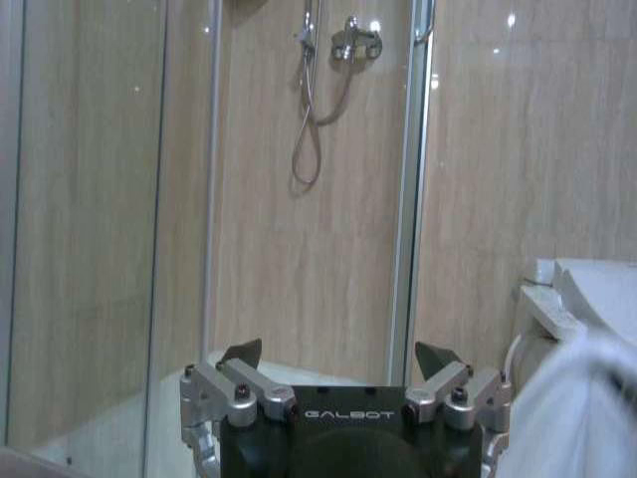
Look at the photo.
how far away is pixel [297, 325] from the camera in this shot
~1.41 m

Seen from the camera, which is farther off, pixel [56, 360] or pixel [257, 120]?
pixel [257, 120]

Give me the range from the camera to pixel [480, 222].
~1.26 m

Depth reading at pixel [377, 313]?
~1.33 m

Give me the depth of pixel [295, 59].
~1.44 m

